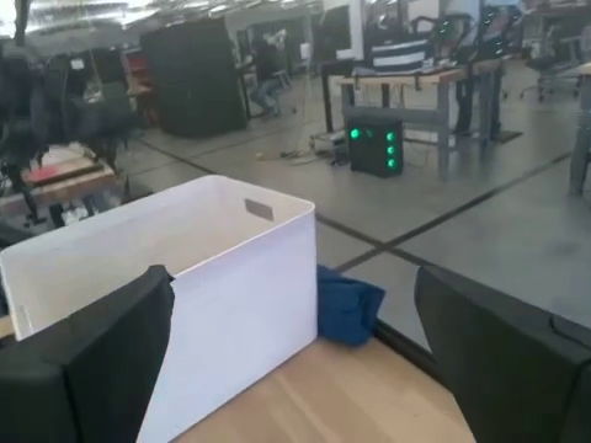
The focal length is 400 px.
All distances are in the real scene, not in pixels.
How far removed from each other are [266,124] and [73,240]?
5.073m

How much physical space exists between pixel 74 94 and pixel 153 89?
5.126 meters

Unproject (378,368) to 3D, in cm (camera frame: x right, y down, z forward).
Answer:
(11.0, 19.7, 54.2)

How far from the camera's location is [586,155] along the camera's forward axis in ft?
8.861

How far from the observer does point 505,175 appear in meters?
3.241

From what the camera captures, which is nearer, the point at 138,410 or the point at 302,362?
the point at 138,410

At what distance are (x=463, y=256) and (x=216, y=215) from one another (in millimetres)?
1883

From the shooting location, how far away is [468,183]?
10.499ft

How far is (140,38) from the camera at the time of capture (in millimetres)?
4948

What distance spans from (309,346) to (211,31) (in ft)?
17.278

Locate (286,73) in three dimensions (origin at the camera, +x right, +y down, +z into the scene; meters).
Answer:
(-0.133, -1.963, 5.242)

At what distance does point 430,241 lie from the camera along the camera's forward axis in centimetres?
248.9

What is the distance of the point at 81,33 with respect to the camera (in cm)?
479.8

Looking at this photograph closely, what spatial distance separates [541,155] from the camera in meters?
3.490

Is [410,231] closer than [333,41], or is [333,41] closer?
[410,231]

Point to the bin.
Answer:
(193, 263)

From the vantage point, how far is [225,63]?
5.179 metres

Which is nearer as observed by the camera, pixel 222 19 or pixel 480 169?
pixel 480 169
